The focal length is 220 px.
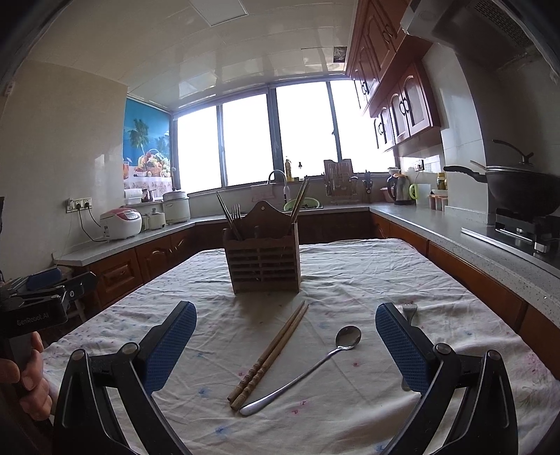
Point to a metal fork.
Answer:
(236, 213)

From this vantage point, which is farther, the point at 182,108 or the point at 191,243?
the point at 182,108

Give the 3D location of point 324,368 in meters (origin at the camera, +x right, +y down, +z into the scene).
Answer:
(0.046, 0.146, 0.213)

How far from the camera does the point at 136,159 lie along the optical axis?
1742 mm

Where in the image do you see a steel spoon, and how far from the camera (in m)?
[348, 337], 0.248 m

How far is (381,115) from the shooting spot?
1.527 meters

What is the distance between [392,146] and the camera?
1440 mm

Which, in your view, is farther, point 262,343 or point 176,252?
point 176,252

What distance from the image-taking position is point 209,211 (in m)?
2.317

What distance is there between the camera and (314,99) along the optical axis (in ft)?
6.682

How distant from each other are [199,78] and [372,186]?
205.4 centimetres

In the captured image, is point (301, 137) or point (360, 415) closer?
point (360, 415)

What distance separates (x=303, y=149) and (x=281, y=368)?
2.269 meters

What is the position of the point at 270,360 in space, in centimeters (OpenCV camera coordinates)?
(-1.7, 14.6, 23.4)

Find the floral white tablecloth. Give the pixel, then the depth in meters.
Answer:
[350, 279], 0.448 meters

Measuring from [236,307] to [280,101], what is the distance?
7.987ft

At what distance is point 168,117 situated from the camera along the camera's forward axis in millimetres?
2178

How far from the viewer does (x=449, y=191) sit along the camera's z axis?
0.826 metres

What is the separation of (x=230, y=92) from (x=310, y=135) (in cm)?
113.6

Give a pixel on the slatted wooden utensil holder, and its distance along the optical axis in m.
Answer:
(262,262), 0.422 m

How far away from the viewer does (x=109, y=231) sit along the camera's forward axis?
1.123 metres
